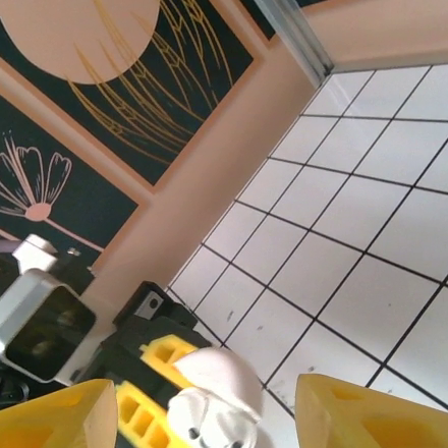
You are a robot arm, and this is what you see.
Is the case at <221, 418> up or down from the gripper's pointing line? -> Down.
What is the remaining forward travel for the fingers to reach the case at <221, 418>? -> 1.6 inches.
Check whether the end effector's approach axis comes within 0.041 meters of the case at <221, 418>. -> nope
